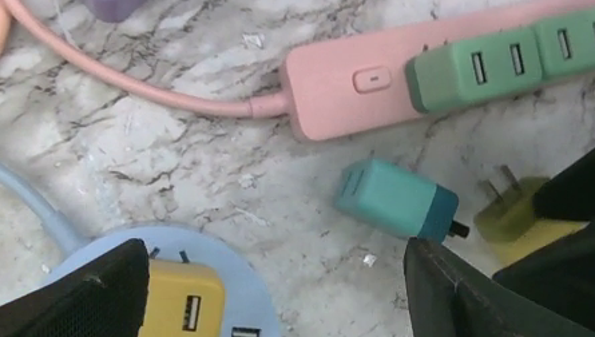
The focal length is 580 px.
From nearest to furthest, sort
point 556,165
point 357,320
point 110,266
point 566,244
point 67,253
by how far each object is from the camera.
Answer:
point 110,266 → point 566,244 → point 67,253 → point 357,320 → point 556,165

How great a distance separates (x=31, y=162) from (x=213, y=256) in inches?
3.66

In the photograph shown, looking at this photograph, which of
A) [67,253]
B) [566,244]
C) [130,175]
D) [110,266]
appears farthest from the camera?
[130,175]

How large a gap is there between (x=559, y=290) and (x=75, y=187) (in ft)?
0.674

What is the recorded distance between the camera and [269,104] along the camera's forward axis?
26.8 cm

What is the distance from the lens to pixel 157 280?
19.8cm

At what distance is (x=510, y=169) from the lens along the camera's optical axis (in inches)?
12.35

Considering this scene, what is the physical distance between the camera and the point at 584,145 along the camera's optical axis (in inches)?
12.81

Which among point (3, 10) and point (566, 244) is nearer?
point (566, 244)

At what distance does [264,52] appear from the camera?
0.938 feet

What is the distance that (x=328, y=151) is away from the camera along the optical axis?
291mm

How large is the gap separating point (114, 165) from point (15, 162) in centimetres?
4.2

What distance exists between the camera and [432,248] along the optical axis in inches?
5.21

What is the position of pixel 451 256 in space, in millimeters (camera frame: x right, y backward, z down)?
(34, -126, 19)

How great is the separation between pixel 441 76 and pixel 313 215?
94 mm

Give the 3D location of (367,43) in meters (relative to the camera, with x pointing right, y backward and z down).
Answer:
(0.032, -0.268, -0.058)

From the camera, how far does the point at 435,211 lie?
0.259 metres

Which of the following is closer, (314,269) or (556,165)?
(314,269)

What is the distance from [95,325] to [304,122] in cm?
16.4

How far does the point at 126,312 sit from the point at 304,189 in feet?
0.540

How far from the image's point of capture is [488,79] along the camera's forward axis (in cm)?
23.1

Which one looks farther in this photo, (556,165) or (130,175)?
(556,165)

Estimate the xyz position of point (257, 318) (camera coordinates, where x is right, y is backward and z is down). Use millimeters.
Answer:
(-17, -250, 65)
